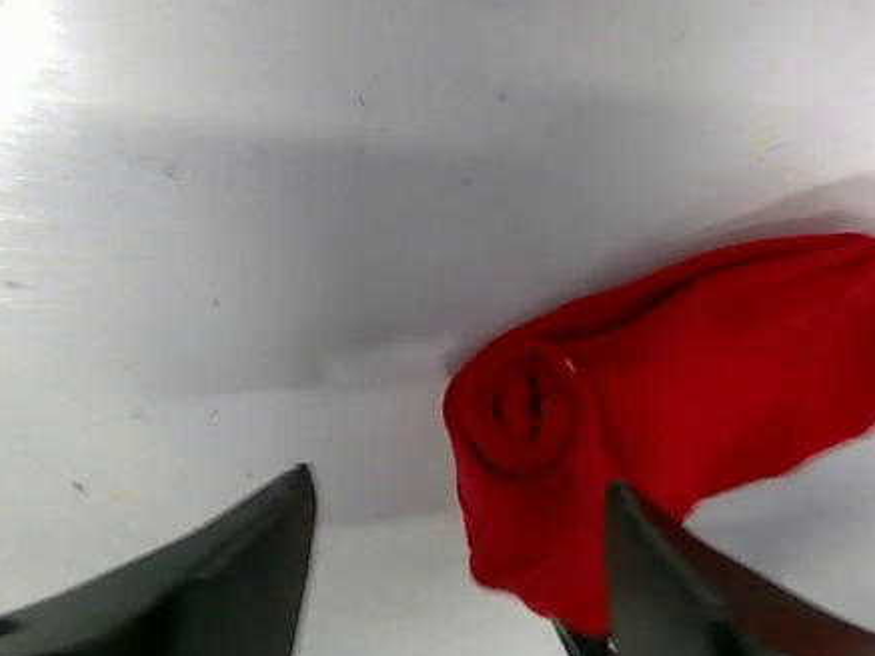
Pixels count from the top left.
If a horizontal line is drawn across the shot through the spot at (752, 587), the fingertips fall above it.
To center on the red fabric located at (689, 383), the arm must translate right.
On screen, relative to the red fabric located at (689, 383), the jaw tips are lower.
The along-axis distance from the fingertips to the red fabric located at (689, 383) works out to 4 centimeters.
